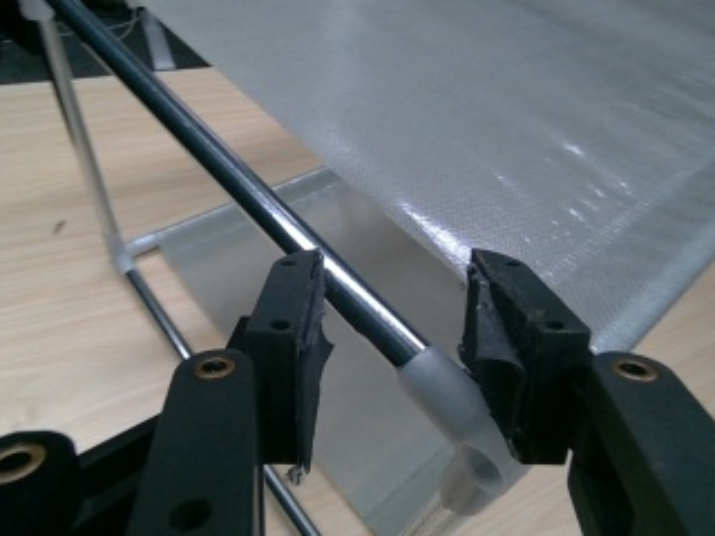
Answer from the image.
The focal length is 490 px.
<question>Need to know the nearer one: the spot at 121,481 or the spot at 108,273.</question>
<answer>The spot at 121,481</answer>
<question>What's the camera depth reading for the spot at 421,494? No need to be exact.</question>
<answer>About 26cm</answer>
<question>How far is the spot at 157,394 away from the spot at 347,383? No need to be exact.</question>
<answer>About 11cm</answer>
